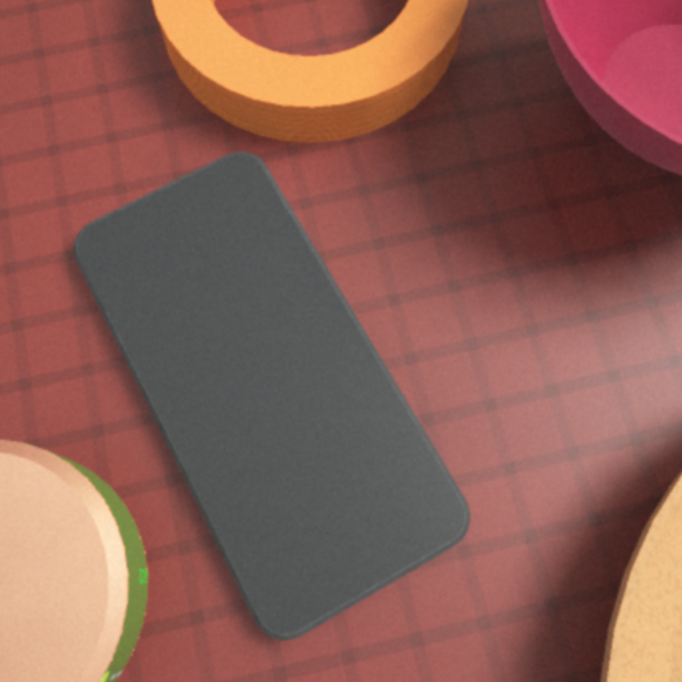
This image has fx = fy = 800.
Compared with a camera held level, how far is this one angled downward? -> 75°
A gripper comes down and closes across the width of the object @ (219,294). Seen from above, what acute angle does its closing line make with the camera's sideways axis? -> 34°
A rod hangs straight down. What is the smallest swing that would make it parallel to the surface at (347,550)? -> 90°
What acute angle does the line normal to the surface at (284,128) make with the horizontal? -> 0°
